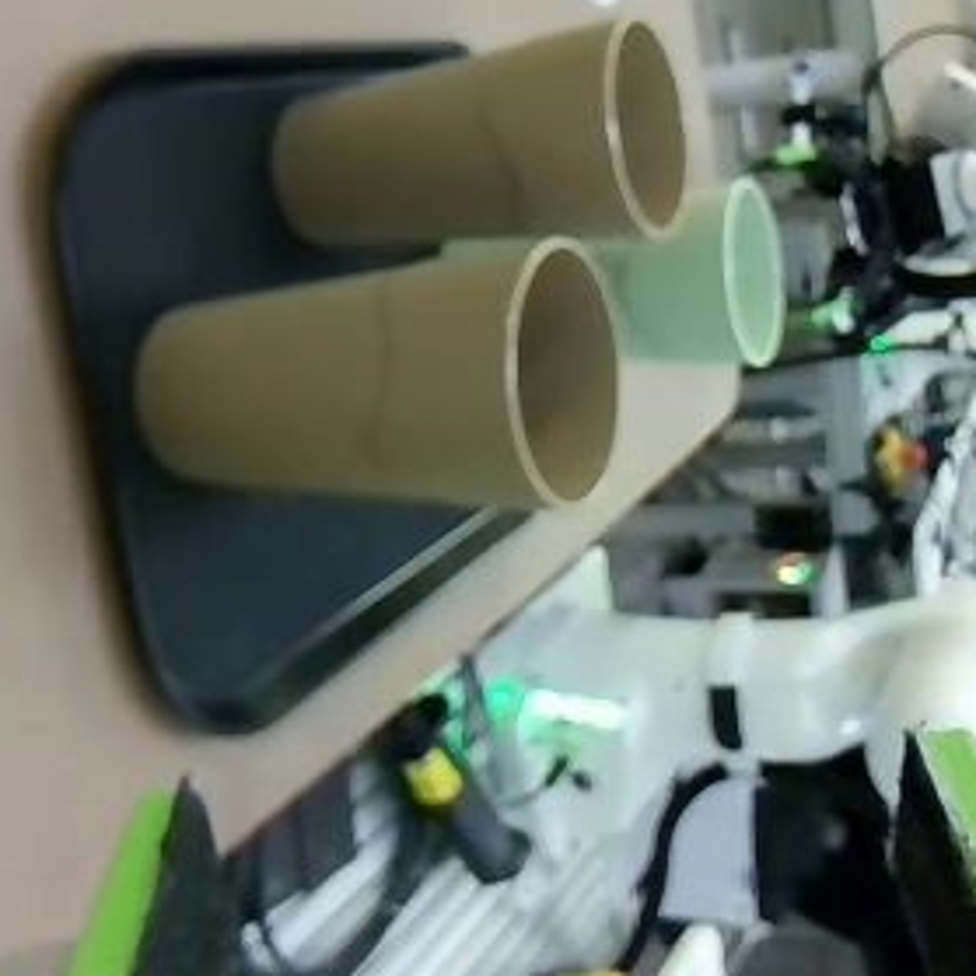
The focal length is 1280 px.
Please estimate the real-world length of the tan cup at 442,379, taking its longest visible dimension. (in inches) Leave out the unit.
Answer: 6.6
Can you estimate how wide the tan cup at 442,379 actually is? (in inches) Leave out the unit.
Answer: 2.8
For the log: distance between the black tray at 253,589 and the tan cup at 442,379? (in inches) Leave out the unit.
Answer: 7.0
Nearer to camera: the tan cup at 442,379, or the black tray at 253,589?
Answer: tan cup
